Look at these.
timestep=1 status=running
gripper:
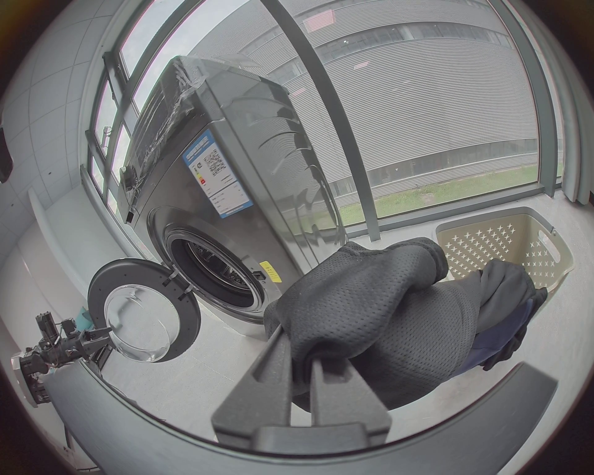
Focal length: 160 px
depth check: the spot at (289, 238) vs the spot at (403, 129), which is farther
The spot at (403, 129)

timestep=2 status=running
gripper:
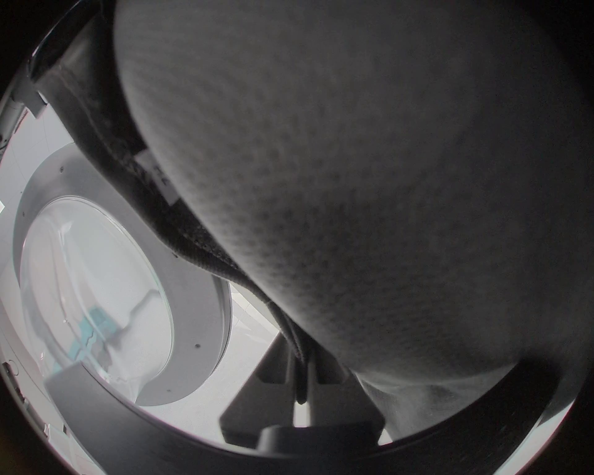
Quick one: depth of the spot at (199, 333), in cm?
About 17.7 centimetres

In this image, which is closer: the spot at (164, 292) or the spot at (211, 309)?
The spot at (164, 292)

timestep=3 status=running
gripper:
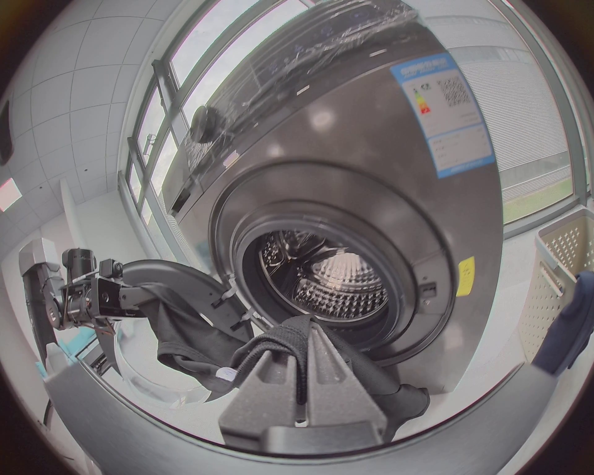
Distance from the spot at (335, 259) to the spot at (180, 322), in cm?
About 49.4 centimetres

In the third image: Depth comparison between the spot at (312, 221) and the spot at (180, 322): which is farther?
The spot at (180, 322)

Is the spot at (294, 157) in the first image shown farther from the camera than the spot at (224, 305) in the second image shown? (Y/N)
Y

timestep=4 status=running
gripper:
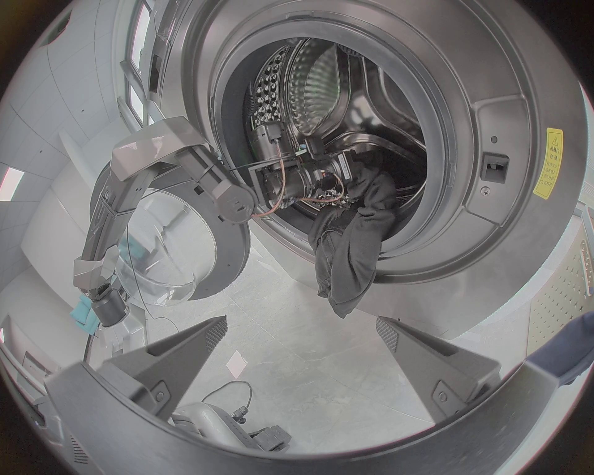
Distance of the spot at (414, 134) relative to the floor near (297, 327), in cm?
About 66.6 centimetres

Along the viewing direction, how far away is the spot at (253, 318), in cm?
About 62.3 centimetres

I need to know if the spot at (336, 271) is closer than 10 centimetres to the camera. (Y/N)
N

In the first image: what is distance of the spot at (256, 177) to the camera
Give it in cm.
About 20.0 centimetres

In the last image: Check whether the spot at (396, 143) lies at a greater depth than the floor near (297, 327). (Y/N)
N

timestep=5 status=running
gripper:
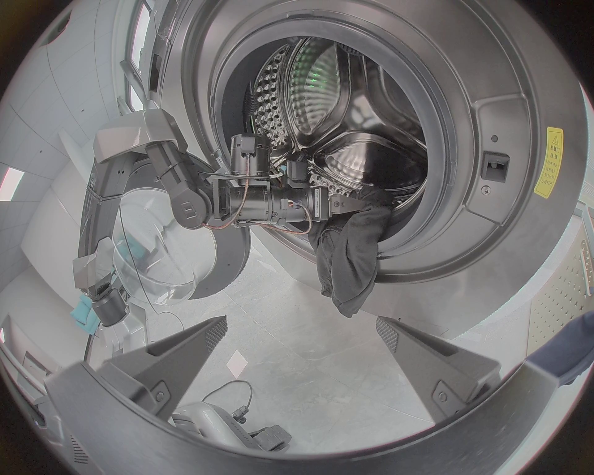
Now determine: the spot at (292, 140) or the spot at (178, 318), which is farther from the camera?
The spot at (178, 318)

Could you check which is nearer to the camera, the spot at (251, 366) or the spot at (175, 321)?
The spot at (251, 366)

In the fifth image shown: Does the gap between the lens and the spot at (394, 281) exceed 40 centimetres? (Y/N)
N

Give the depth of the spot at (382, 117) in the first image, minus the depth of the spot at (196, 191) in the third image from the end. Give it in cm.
37.2 centimetres

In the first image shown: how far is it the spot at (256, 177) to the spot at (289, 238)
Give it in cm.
About 10.0 centimetres

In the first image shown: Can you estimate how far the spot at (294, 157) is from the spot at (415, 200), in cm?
About 89.5 centimetres

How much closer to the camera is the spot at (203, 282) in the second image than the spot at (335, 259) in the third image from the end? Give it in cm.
38.3 centimetres

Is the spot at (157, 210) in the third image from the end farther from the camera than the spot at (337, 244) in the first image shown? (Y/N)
Y

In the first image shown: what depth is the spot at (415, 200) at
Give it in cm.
About 83.5 centimetres

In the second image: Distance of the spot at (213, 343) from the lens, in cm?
About 19.0 centimetres

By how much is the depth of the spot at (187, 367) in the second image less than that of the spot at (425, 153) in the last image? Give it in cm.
13.1 centimetres

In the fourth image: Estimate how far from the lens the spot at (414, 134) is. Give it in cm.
About 28.0 centimetres

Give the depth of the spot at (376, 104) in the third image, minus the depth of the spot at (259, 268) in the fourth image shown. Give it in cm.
-71.6 centimetres

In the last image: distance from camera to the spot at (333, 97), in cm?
About 31.5 centimetres

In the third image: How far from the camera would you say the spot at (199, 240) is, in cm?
About 34.0 centimetres

